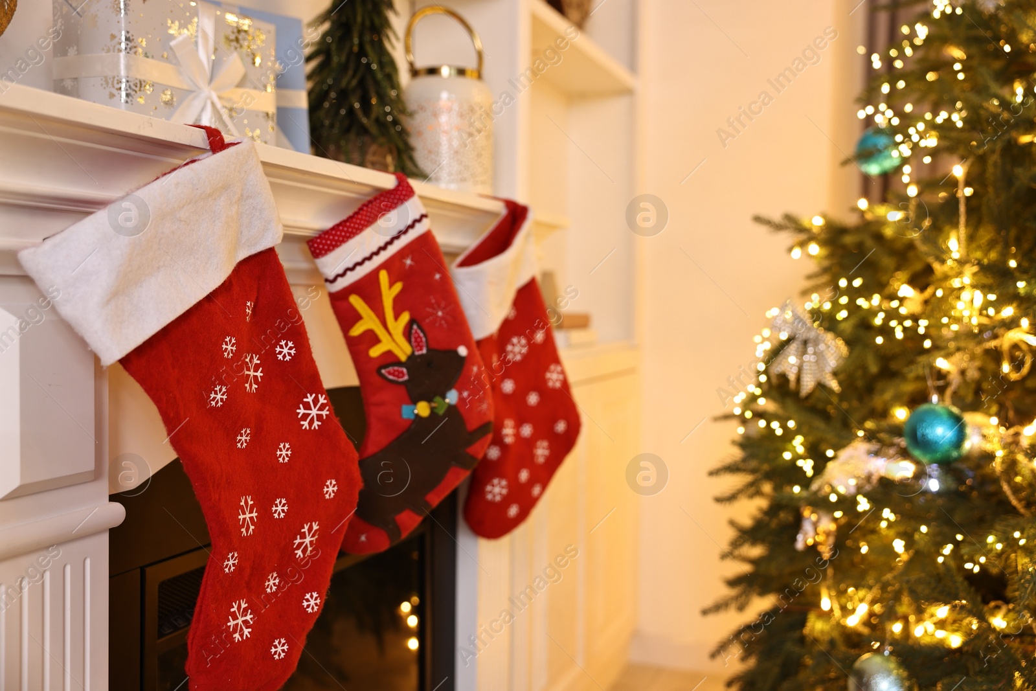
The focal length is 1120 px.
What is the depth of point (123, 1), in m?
1.057
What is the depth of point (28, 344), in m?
0.968
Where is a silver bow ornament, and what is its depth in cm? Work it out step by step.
Location: (805, 350)
Opposite edges: (780, 309), (836, 390)
Size in pixels = sqrt((836 - 780)^2 + (390 - 309)^2) = 98 px
Real size: about 14.3 cm
Distance from the camera = focal length * real size / size in pixels = 1120 * 14.3 / 98 = 163.4 cm
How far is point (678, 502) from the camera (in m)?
2.281
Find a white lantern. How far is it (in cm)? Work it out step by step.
Location: (450, 117)
Opposite edges: (429, 7), (464, 190)
Size in pixels = sqrt((464 - 429)^2 + (190 - 7)^2) = 186 px
Real size: about 24.4 cm
Distance from the camera = focal length * real size / size in pixels = 1120 * 24.4 / 186 = 146.9 cm
